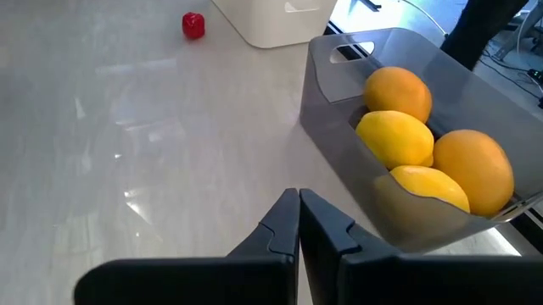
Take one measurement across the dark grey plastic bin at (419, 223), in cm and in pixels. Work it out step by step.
Physical span ≈ 15.7 cm
Edges: (342, 181), (481, 80)
Span in the image = √((481 − 342)² + (181 − 80)²) = 172 px
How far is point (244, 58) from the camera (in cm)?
35.0
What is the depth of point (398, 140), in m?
0.23
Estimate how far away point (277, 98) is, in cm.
31.0
